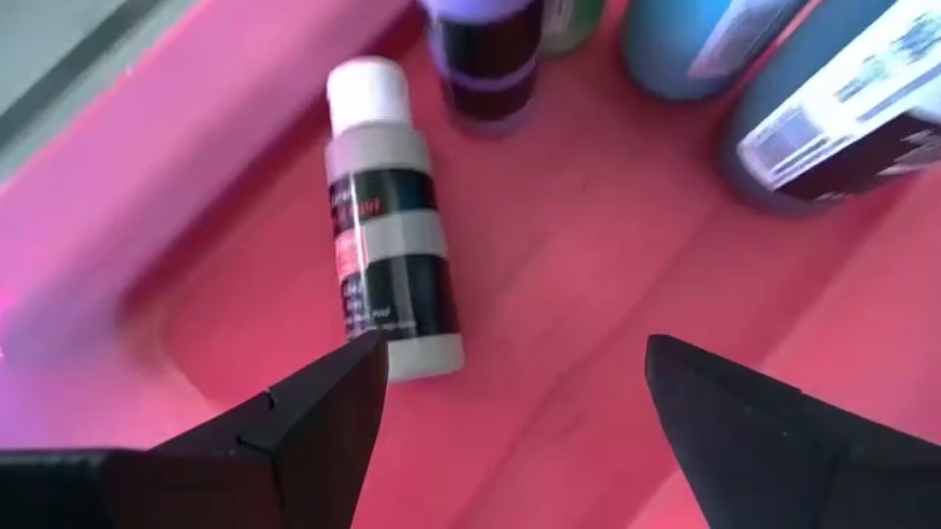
Moving rightward in the image from the light green bottle at (574,30), is the gripper heading toward or away from the grey paint bottle at (387,221)?
Answer: away from
Which way do you tap the grey paint bottle at (387,221), left or right in this view, to open the gap between it and the light green bottle at (574,30)?
Answer: left
